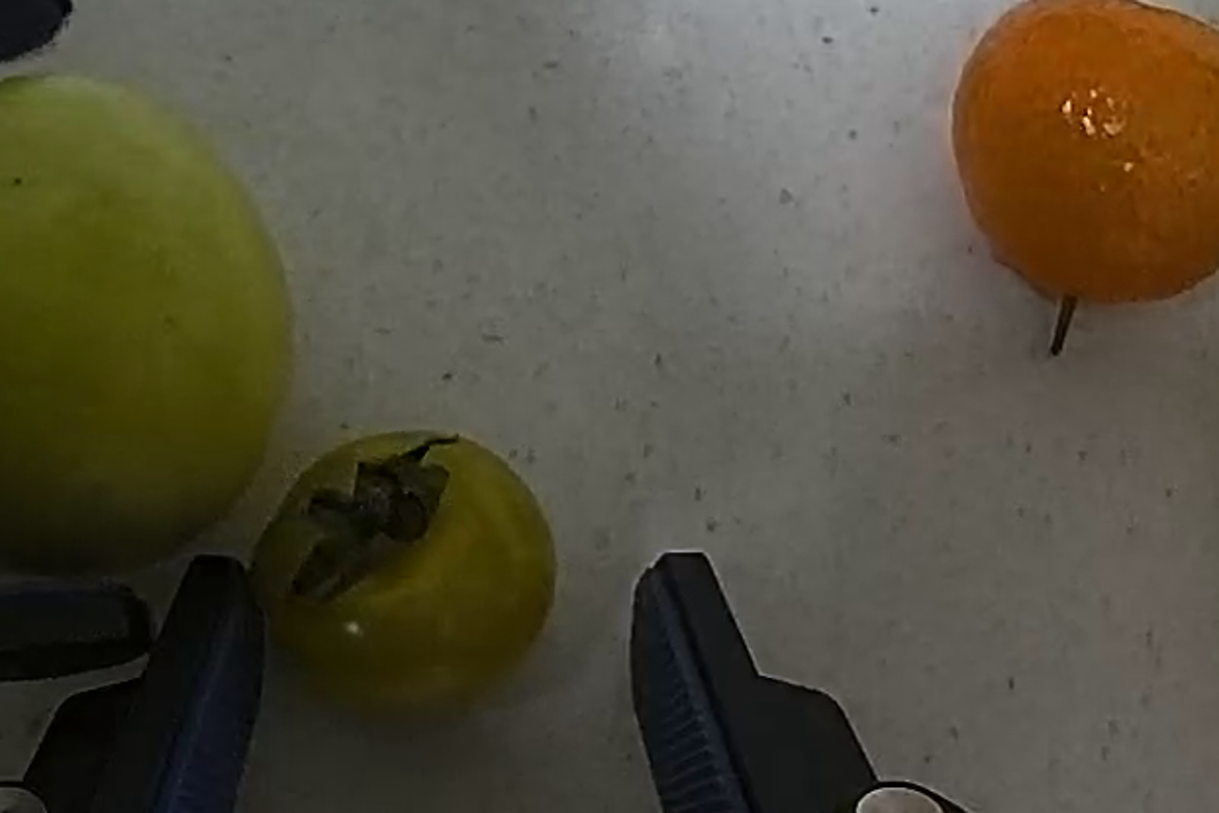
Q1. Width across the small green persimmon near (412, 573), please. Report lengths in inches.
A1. 1.1 inches

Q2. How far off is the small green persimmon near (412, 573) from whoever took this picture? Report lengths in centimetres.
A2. 10.9 centimetres

